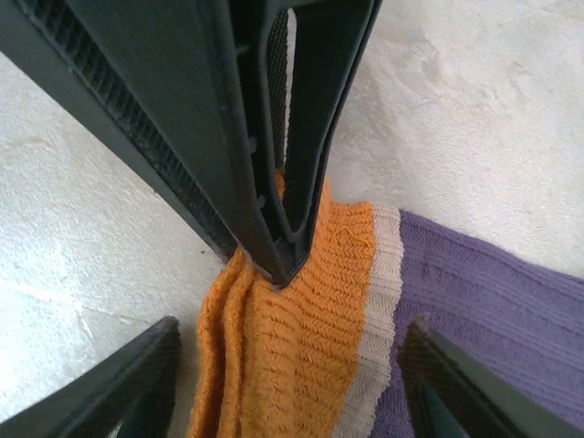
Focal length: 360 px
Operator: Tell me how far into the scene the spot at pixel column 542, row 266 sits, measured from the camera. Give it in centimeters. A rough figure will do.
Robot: 15 centimeters
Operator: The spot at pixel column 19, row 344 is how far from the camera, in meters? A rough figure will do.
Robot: 0.09 meters
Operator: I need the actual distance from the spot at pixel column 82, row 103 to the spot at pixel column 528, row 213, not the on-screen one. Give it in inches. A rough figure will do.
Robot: 7 inches
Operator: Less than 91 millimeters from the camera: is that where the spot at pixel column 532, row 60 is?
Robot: no
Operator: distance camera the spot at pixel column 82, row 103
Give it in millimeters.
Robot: 54 millimeters
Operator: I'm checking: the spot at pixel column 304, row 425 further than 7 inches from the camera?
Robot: no
